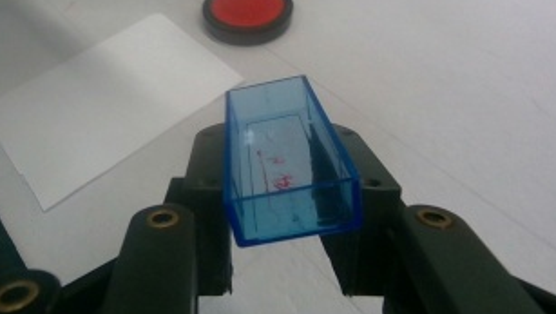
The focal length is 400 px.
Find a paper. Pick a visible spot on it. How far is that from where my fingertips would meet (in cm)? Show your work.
Where the fingertips would meet: pixel (269, 156), depth ≈ 11.2 cm
Paper: pixel (93, 109), depth ≈ 25.9 cm
Ahead = object depth − fingertip depth = 25.9 − 11.2 = 14.7 cm
Right of the fingertips ≈ -10.4 cm
Down from the fingertips ≈ -2.2 cm
Distance = √(ahead² + right² + down²) = √(14.7² + (-10.4)² + (-2.2)²) = 18.1 cm
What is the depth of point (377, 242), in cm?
7.7
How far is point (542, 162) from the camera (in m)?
0.219
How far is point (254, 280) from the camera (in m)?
0.189
